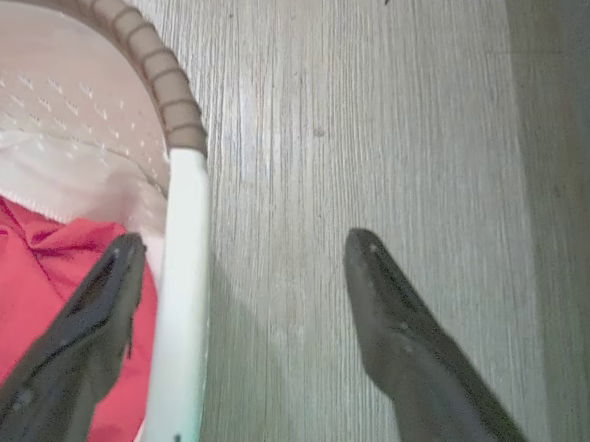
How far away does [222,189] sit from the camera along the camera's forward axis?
25.3 cm

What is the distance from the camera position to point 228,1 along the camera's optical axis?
0.879ft

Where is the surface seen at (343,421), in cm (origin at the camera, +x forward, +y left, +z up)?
(23.1, -2.0, -8.7)

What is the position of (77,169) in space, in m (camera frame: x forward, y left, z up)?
(0.188, 0.087, 0.021)

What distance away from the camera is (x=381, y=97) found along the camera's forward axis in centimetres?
25.5

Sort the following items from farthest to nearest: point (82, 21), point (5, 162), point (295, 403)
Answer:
point (295, 403) → point (5, 162) → point (82, 21)

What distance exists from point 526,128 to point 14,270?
23.7 cm

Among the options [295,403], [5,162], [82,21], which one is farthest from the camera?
[295,403]

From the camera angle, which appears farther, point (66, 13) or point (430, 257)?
point (430, 257)

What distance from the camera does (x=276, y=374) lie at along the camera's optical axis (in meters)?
0.236

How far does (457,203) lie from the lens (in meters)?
0.245

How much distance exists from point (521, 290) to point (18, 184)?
22.2 centimetres

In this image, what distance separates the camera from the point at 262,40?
263 mm

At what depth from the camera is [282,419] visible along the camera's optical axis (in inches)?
9.15

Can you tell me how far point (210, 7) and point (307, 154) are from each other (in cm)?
10.5

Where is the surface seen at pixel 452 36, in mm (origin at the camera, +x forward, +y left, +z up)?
(258, -82, 97)

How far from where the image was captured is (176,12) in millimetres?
269

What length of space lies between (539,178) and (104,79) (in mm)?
203

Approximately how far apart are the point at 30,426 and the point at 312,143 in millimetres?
205

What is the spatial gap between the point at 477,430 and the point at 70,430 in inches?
2.22

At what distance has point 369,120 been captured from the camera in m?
0.253

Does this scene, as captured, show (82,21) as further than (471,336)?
No

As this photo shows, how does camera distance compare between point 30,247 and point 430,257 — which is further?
point 430,257
